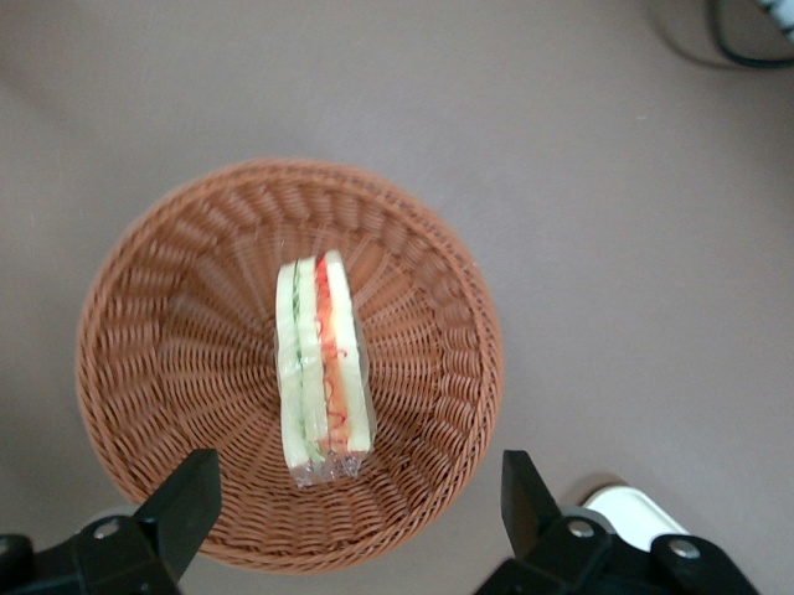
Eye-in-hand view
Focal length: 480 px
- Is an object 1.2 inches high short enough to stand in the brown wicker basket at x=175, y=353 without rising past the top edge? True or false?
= true
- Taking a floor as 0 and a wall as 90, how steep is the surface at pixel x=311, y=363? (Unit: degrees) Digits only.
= 40
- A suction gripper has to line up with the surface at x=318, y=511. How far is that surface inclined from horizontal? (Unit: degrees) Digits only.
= 56
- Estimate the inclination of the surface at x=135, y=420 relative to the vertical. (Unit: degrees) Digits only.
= 31
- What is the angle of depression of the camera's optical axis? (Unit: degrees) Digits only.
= 85
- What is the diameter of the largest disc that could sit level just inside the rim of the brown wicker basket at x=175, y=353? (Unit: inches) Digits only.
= 10.8
